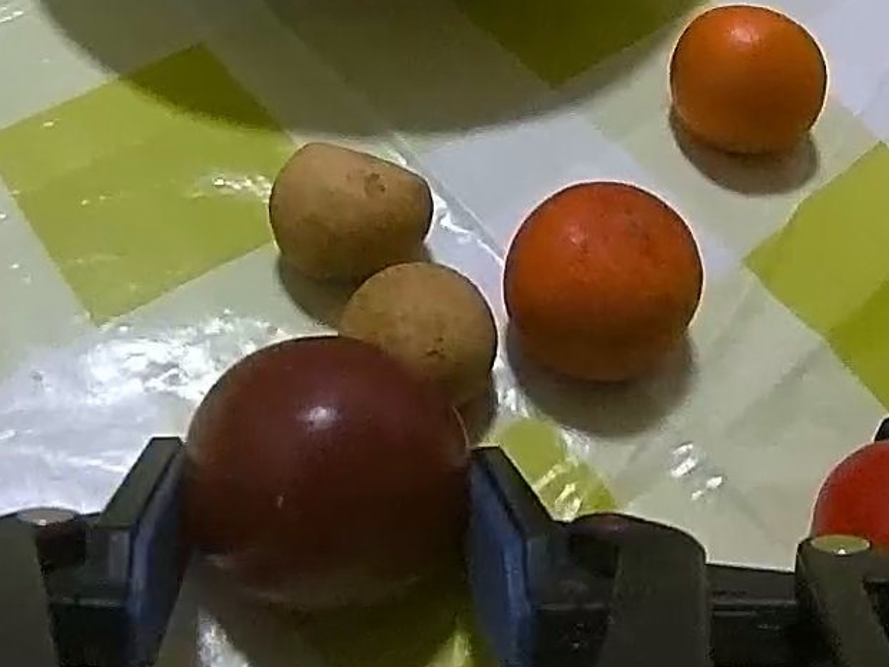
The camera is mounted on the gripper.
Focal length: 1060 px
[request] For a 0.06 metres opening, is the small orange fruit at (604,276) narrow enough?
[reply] Yes
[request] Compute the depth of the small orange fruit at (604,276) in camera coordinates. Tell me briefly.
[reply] Close to 0.168 metres.
